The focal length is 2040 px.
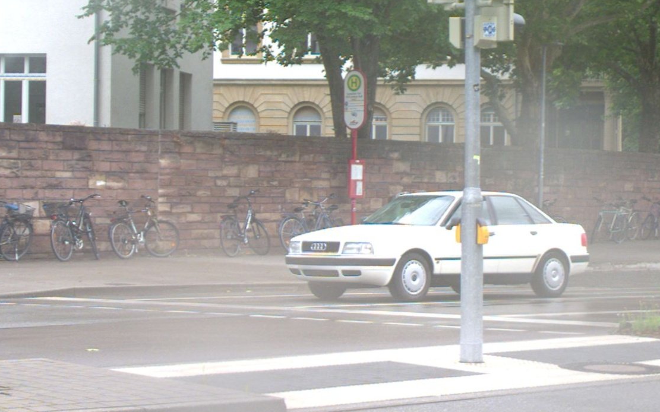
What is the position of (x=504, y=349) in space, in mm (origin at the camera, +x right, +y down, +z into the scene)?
(1357, 1111, 15910)

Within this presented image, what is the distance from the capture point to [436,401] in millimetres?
12615

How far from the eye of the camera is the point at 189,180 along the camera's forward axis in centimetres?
3635

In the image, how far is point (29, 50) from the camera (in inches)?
1843

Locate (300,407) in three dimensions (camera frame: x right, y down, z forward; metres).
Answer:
(-0.17, 1.16, 11.84)

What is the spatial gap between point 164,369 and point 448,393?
2125 mm

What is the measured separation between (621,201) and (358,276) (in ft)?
76.5

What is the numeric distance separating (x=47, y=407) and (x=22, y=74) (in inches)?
1447

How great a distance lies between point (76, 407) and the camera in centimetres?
1105

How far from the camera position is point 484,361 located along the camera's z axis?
14629 millimetres

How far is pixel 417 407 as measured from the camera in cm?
1233

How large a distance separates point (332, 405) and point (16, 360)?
240cm

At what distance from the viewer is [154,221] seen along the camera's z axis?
35608mm

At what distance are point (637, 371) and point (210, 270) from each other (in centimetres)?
1713

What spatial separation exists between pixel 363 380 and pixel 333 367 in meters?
0.85

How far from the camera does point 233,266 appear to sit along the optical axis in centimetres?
3238

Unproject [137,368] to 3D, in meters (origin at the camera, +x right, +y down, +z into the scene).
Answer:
(-1.32, 1.11, 13.91)

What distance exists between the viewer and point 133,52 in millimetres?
46787
